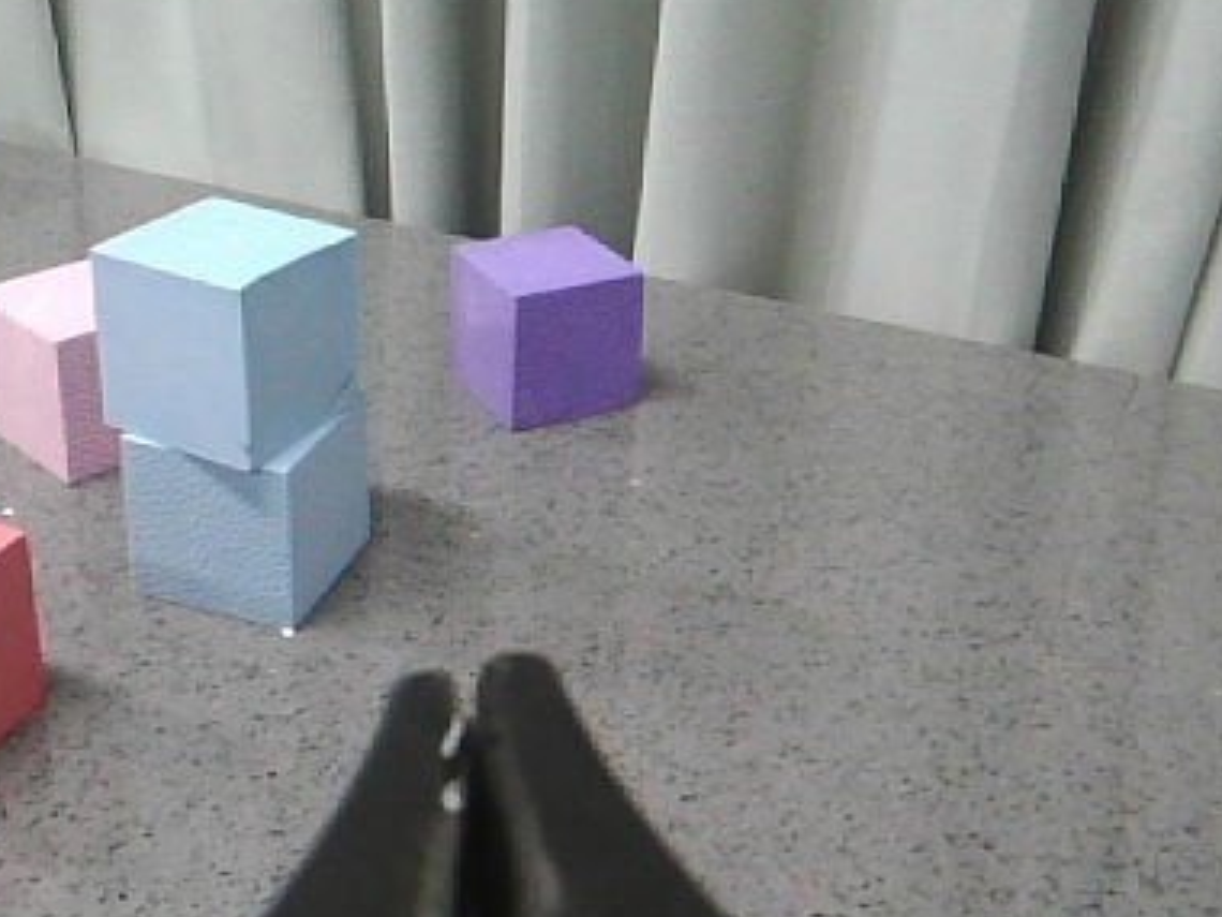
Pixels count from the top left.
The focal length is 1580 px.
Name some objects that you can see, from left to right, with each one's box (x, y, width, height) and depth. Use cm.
light blue cube: [90, 199, 270, 271], 46.5 cm
light blue cube: [122, 396, 248, 231], 50.0 cm
purple cube: [450, 228, 193, 203], 62.5 cm

